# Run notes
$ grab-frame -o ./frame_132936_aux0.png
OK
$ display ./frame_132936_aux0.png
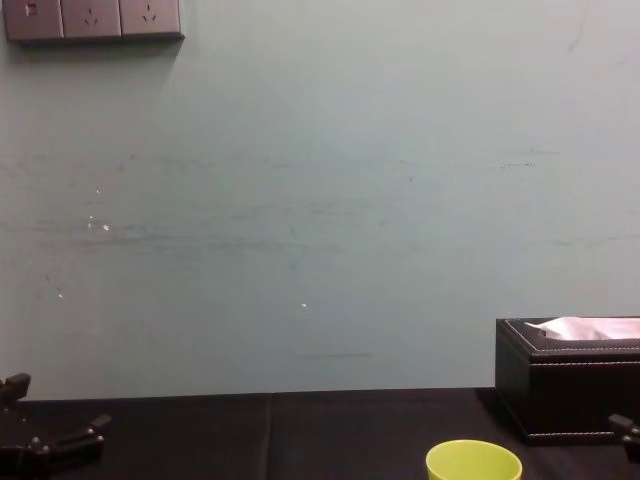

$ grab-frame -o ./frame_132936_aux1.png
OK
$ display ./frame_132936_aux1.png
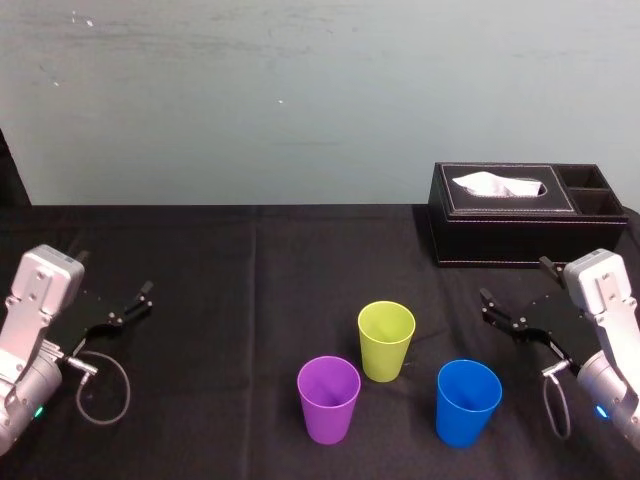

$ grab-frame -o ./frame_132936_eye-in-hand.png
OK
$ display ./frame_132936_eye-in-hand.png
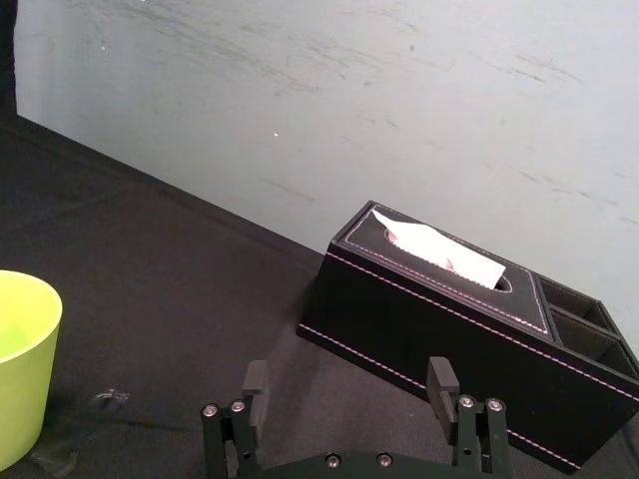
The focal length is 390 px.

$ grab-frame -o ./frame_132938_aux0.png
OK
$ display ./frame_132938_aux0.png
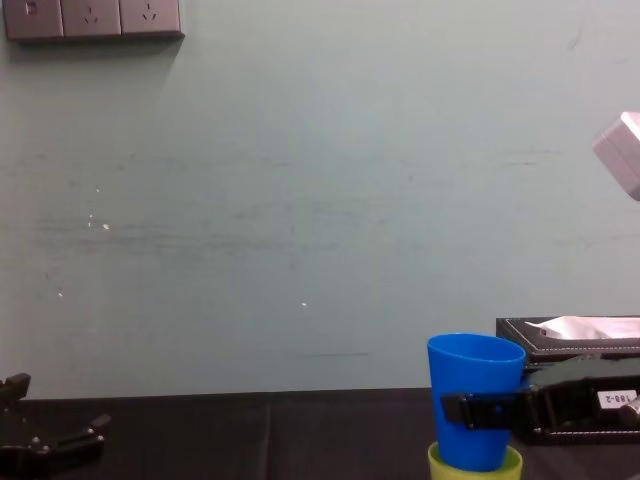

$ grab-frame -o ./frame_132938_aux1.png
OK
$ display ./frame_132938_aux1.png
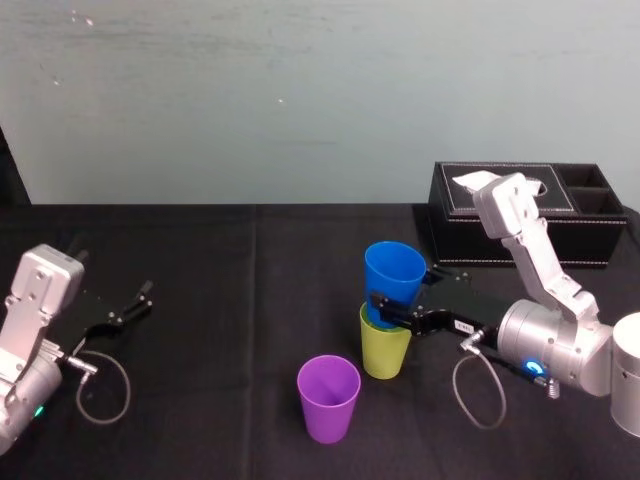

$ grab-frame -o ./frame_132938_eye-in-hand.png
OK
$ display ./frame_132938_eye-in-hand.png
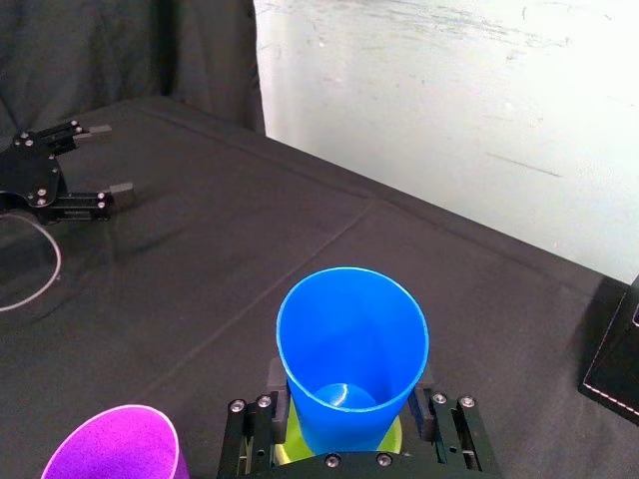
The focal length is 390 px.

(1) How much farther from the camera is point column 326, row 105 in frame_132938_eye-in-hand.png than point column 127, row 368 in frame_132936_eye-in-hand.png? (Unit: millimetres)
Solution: 626 mm
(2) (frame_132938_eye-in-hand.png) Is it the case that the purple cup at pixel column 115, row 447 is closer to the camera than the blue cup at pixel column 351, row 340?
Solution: no
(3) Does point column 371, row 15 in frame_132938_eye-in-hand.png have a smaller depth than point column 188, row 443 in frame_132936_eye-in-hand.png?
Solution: no
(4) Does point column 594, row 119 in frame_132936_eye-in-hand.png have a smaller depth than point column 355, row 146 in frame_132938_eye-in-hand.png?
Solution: yes
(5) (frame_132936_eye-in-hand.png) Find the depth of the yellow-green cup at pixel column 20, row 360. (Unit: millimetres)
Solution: 155 mm
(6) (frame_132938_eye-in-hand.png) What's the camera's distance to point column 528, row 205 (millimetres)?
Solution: 680 mm
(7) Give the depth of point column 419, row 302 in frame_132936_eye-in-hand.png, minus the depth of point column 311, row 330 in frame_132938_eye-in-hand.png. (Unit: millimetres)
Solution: 110 mm
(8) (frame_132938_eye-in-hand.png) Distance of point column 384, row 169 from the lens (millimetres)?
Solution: 863 mm
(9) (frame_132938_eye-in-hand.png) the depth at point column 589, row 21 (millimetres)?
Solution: 505 mm
